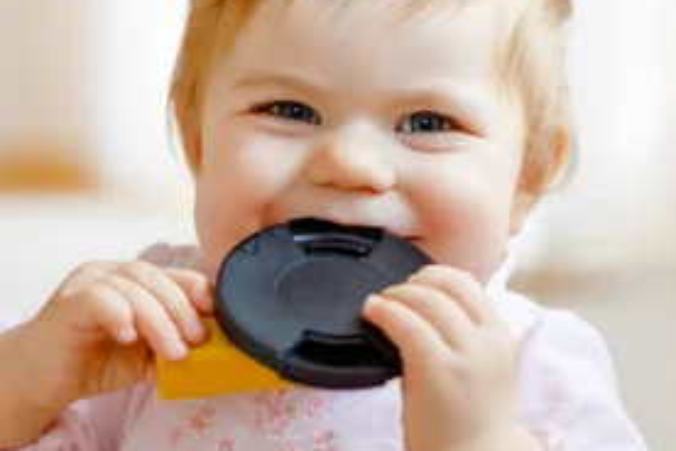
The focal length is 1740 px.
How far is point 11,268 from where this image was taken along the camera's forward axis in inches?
80.7

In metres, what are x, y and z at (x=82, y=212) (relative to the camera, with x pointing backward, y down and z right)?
(-2.70, -0.02, -0.40)

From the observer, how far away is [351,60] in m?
0.74

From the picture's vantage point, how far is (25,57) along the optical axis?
342 centimetres

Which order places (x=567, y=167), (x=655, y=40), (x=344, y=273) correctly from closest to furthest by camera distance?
1. (x=344, y=273)
2. (x=567, y=167)
3. (x=655, y=40)

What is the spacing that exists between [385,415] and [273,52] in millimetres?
166

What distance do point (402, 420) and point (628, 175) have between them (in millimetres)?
1998

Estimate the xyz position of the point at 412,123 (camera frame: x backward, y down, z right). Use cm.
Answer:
(-76, -4, 3)

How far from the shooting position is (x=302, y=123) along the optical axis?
0.76 m

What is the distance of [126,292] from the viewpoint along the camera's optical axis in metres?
0.72

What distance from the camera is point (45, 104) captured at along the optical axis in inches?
136

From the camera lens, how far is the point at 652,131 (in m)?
2.63

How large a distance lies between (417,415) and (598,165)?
198 cm

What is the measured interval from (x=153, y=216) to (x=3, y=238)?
384 millimetres

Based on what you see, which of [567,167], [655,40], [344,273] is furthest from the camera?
[655,40]

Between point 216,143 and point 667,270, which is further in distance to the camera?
point 667,270

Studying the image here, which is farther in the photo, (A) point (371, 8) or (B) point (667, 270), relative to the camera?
(B) point (667, 270)

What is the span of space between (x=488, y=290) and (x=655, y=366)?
129 centimetres

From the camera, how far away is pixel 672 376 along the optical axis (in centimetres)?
199

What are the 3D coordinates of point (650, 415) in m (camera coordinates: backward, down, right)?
(-1.77, 0.19, 0.32)

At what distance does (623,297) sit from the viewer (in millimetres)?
2427

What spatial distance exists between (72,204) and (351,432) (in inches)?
83.2
